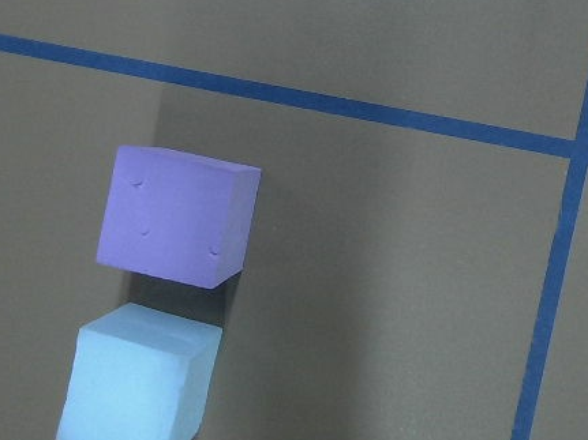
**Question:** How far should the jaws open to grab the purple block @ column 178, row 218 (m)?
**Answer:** About 0.076 metres

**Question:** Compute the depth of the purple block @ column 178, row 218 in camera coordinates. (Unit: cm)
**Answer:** About 30.9 centimetres

